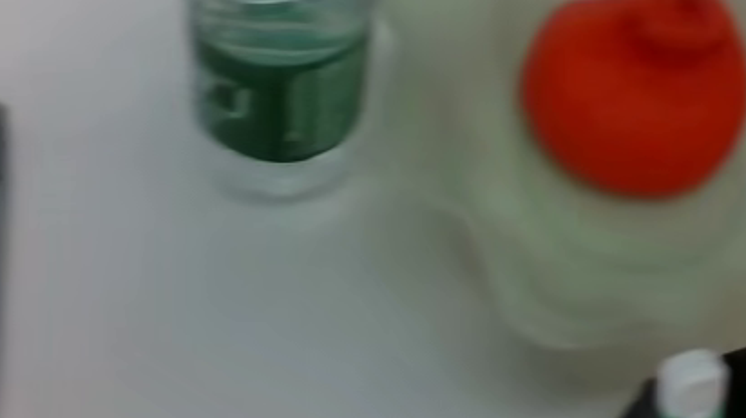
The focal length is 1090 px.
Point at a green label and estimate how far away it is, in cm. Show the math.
Location: (285, 113)
Endpoints: (196, 100), (361, 100)
Size in pixels = 361 - 196 = 165 px
Physical size ≈ 5.5 cm
Distance from the camera = focal length × physical size / size in pixels = 1090 × 5.5 / 165 = 36.3 cm
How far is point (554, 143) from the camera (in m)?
0.413
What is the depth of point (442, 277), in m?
0.402
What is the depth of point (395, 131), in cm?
38.6
